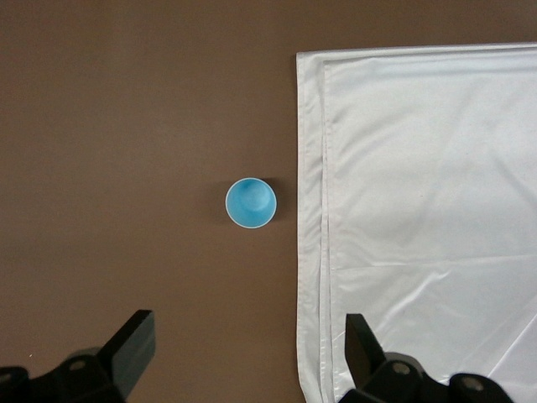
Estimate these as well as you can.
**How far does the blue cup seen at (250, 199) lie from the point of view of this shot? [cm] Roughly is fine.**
56 cm

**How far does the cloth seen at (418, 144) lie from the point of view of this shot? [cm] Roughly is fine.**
55 cm

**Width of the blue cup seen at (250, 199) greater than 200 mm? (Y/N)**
N

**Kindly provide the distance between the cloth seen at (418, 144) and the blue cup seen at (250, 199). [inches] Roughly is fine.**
12 in

